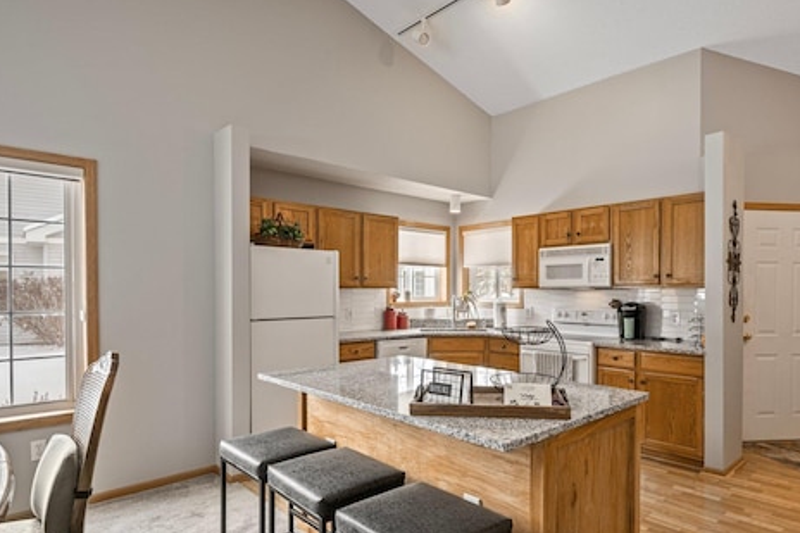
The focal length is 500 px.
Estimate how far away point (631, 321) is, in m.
4.64
